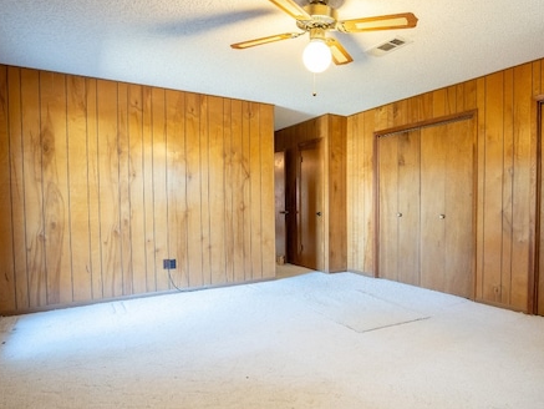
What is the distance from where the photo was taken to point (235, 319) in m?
3.40

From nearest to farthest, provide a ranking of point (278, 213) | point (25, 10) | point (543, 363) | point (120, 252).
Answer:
1. point (543, 363)
2. point (25, 10)
3. point (120, 252)
4. point (278, 213)

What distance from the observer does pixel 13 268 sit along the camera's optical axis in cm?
387

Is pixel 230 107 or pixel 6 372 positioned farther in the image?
pixel 230 107

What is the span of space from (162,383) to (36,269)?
2.43 m

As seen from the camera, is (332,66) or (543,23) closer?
(543,23)

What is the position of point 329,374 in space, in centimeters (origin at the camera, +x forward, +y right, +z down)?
(220, 36, 104)

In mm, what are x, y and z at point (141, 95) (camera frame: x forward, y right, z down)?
(4369, -1421, -1200)

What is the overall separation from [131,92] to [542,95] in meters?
4.15

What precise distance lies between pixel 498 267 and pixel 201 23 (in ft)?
11.5

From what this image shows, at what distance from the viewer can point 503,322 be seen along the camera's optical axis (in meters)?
3.03

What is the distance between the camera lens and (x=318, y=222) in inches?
232

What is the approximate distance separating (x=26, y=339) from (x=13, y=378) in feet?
2.56

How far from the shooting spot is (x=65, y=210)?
160 inches

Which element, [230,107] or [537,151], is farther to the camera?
[230,107]

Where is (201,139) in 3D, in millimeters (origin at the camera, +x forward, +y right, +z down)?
(4656, -832, -782)

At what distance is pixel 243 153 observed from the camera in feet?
16.0

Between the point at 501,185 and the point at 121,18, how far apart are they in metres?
3.61

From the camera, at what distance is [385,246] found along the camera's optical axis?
16.4 ft

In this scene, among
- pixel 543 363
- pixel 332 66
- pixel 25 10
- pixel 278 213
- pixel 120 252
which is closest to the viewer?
pixel 543 363

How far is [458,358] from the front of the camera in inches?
92.2

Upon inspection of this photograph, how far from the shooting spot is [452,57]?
3221 millimetres

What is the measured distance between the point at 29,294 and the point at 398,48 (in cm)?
416
